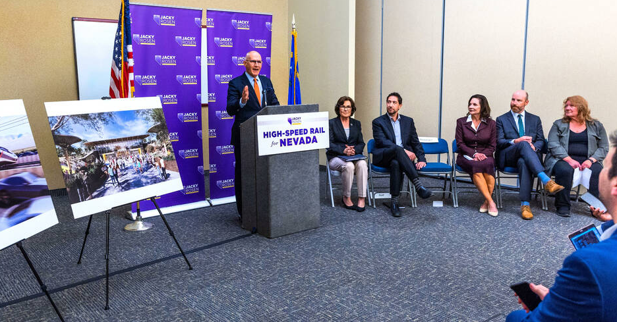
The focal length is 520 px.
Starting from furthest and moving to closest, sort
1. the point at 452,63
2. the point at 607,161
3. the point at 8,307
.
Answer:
the point at 452,63 > the point at 8,307 > the point at 607,161

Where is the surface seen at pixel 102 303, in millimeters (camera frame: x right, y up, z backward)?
(-1329, -923, -3245)

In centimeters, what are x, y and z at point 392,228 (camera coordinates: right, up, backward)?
(81, -65, -505)

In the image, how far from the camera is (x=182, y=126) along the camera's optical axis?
18.7 feet

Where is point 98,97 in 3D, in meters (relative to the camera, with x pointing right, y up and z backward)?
(-2.69, 0.82, -6.49)

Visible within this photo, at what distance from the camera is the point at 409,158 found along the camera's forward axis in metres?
5.79

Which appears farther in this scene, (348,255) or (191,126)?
(191,126)

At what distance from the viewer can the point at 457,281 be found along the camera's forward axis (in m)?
3.70

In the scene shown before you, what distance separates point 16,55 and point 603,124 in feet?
22.5

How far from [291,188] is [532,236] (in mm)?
2237

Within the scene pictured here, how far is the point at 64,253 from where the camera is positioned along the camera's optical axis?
4225 millimetres

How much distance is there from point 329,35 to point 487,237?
4077mm

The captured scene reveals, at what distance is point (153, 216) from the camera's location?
5.44 meters

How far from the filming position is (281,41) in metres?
8.53

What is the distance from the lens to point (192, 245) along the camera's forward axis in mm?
4442

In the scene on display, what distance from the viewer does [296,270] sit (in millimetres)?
3866

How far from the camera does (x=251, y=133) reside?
474 cm

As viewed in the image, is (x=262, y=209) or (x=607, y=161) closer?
(x=607, y=161)

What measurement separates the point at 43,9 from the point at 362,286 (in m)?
5.07

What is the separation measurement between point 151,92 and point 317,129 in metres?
1.86

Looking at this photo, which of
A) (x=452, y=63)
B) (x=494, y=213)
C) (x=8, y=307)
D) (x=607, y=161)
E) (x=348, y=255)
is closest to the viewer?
(x=607, y=161)

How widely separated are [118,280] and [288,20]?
5.94 metres

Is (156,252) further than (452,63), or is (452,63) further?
(452,63)
